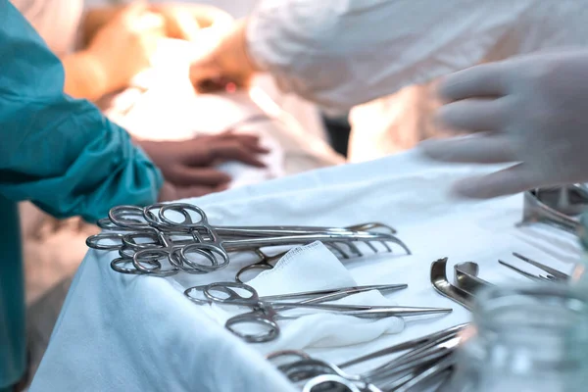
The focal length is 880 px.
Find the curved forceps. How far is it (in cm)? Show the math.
Location: (271, 308)
Opposite edges: (205, 296), (448, 312)
Size in pixels = sqrt((448 - 205)**2 + (312 - 296)**2) = 244 px
Physical size ~ 17.4 cm
Depth = focal length * physical size / size in pixels = 880 * 17.4 / 244 = 62.8 cm
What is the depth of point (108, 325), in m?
0.684
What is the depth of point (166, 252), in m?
0.679
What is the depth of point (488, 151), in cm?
68.7
